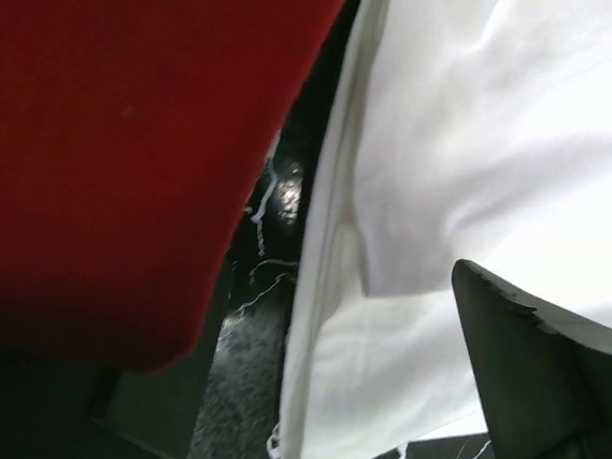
What's the lateral misalignment of the white cloth at x=508, y=131 relative to the jaws? No need to be exact. Answer in a sentence.
Answer:
Taken left-right from the claw, the white cloth at x=508, y=131 is located 7 centimetres to the right.
What distance lies between the red cloth at x=154, y=72 and the tips of the gripper? No need to be exact. Answer in a sentence.
Answer:
The gap between the jaw tips and the red cloth at x=154, y=72 is about 10 centimetres.
remaining fingertip advance to the white cloth at x=508, y=131? No need to be exact. Answer in a sentence.
Answer:
For the fingertips to be even with the white cloth at x=508, y=131, the arm must advance 5 centimetres.
